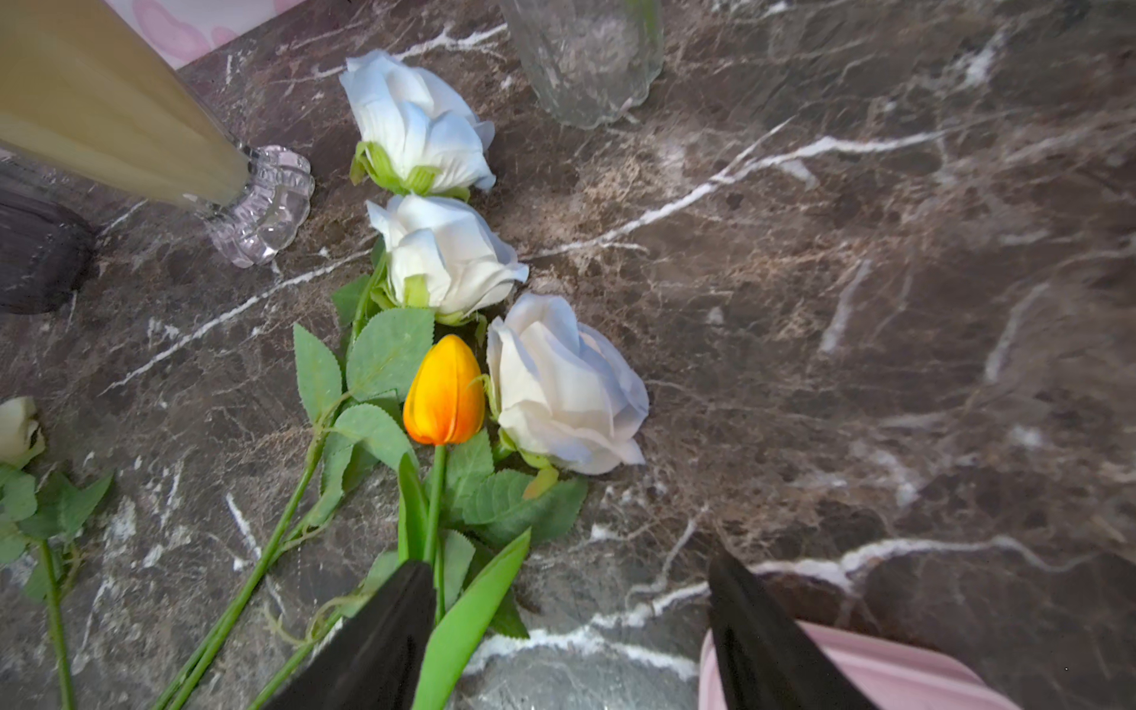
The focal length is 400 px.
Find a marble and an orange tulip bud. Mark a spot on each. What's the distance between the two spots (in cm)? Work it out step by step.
Marble: pixel (838, 238), depth ≈ 17.7 cm
Orange tulip bud: pixel (444, 410), depth ≈ 16.7 cm
Gap across the image ≈ 18.6 cm
Depth gap = 17.7 - 16.7 = 1.0 cm
Straight-line distance = √(gap across the image² + depth gap²) = √(18.6² + 1.0²) = 18.6 cm
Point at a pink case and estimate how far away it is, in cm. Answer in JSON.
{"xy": [905, 676], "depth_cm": 11.5}
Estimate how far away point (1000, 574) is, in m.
0.14
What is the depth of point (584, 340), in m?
0.16
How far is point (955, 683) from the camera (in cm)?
11.3
